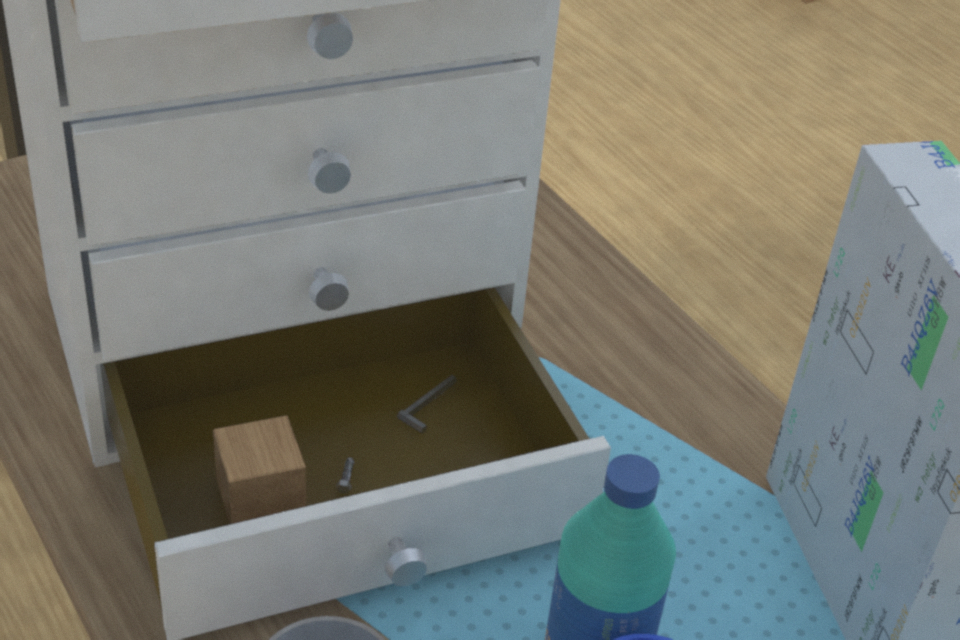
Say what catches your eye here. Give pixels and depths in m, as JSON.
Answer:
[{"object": "bottle", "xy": [614, 560], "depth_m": 0.805}, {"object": "hex key", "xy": [422, 403], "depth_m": 1.091}]

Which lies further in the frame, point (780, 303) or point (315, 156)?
point (780, 303)

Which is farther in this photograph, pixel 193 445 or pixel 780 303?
pixel 780 303

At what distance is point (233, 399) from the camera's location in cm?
108.7

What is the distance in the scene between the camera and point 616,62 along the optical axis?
2.814m

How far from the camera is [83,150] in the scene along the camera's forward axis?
860mm

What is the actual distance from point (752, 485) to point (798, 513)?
0.180 feet

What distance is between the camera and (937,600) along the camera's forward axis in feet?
2.871

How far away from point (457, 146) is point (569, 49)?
1931 millimetres

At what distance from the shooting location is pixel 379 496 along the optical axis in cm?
90.9

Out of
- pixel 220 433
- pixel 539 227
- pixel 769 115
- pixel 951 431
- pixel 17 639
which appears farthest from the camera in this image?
pixel 769 115

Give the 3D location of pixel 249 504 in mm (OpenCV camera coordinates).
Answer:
(-158, 126, 972)

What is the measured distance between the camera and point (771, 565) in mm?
1016

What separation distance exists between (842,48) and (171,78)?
231.1 cm

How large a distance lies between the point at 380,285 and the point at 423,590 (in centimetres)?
21.7

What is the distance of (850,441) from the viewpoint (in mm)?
938

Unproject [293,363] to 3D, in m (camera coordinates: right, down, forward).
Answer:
(-0.144, 0.034, 1.099)

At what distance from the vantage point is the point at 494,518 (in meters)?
0.960
